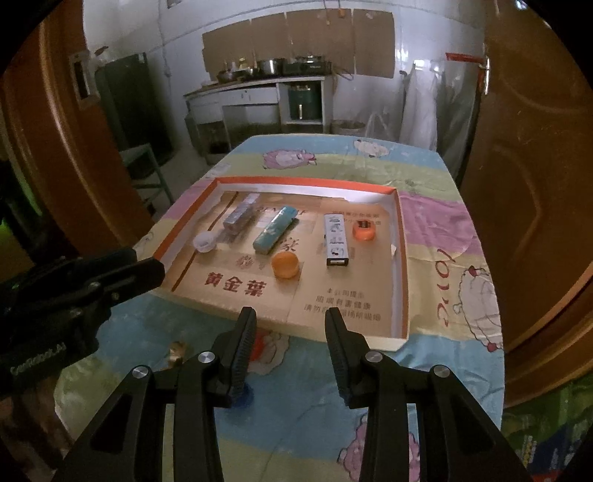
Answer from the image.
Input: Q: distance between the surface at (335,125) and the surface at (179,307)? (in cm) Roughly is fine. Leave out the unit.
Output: 188
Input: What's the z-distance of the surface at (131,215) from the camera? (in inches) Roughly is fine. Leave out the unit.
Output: 12
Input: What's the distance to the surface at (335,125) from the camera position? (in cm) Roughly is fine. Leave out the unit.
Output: 166
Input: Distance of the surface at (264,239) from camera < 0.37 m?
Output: yes
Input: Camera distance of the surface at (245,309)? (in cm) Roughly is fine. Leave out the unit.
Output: 12
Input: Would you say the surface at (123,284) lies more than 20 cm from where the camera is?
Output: no
